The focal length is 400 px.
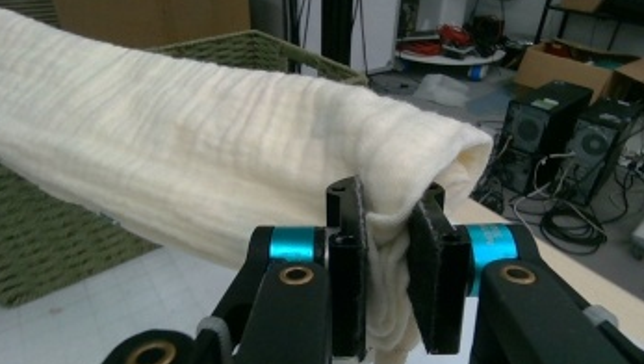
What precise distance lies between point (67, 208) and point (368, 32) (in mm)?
2270

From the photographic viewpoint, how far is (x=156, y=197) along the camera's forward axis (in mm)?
156

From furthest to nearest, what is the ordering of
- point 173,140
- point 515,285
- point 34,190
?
point 34,190, point 173,140, point 515,285

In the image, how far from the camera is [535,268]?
6.7 cm

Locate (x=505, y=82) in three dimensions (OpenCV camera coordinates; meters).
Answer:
(1.257, -0.677, 2.721)

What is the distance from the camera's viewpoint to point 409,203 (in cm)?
9.5

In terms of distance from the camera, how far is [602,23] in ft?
8.44

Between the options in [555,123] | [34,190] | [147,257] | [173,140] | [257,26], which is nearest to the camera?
[173,140]

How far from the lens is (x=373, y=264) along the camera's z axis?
9.7 centimetres

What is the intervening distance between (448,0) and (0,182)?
307.9 centimetres

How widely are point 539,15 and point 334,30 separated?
7.064ft

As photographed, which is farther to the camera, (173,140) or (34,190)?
(34,190)

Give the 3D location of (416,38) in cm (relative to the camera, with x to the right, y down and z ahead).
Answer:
(66.3, -100.1, 281.8)

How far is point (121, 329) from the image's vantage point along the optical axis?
1.032 ft

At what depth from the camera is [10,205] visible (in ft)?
0.97

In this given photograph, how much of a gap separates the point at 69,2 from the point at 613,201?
2.23 meters

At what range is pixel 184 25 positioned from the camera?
69.66 inches

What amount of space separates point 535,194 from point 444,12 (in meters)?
1.81

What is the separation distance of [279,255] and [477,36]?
320.1 centimetres

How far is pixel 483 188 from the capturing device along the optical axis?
1588 mm

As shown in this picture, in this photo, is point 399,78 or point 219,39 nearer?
point 219,39

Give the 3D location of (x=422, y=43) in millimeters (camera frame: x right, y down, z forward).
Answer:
(700, -959, 2806)

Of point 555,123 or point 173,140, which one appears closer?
point 173,140
